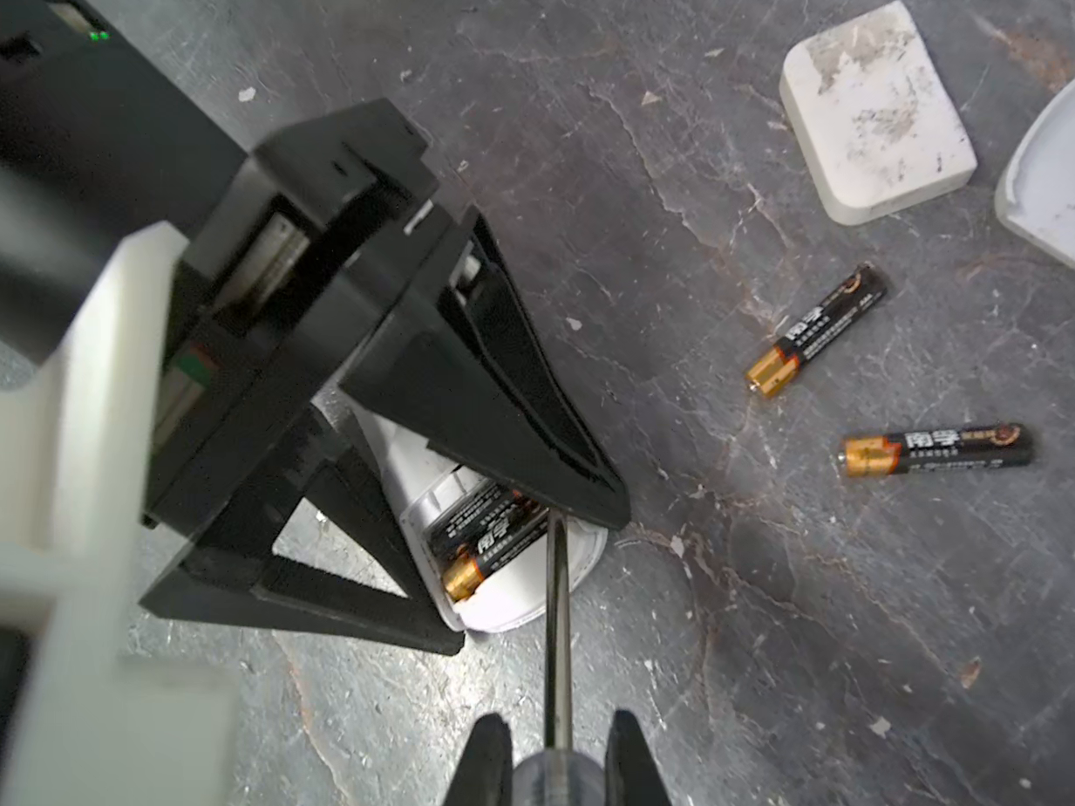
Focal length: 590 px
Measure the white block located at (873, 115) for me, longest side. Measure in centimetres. 5.6 centimetres
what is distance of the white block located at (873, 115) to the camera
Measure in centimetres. 16.6 centimetres
